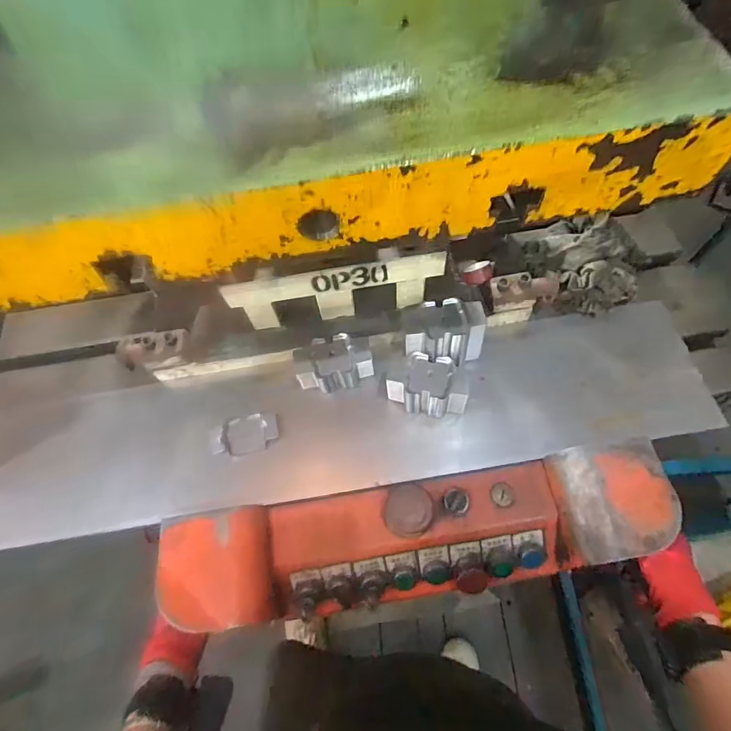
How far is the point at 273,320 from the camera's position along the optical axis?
0.634 meters

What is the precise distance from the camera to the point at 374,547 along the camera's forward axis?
0.554 meters

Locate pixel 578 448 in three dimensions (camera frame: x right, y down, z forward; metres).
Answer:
(0.261, 0.102, 0.553)

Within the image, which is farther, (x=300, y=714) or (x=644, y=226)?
(x=644, y=226)

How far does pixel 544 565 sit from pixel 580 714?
0.891 m

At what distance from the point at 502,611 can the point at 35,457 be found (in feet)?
3.786

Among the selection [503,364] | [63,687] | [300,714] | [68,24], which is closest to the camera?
[68,24]

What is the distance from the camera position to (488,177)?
1.040 feet

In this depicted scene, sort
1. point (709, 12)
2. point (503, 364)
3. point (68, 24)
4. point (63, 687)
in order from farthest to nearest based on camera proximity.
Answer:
point (709, 12), point (63, 687), point (503, 364), point (68, 24)

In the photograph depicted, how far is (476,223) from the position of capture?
1.170 feet

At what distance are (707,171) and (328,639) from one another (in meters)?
1.303

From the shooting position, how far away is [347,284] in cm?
59.1

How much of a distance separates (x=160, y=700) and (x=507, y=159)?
0.572 metres

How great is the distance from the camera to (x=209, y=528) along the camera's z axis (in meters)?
0.538

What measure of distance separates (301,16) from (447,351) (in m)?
0.396

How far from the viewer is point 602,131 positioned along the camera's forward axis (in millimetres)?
300

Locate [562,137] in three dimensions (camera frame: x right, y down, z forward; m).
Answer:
(0.131, -0.151, 0.300)

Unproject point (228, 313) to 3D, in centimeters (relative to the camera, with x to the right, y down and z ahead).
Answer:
(-20.2, -7.6, 66.6)

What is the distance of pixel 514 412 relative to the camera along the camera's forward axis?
60.0 cm

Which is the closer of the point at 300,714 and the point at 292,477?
the point at 300,714

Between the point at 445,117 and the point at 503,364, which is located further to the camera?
the point at 503,364

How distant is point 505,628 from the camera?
1202 millimetres

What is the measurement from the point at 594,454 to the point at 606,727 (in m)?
0.972
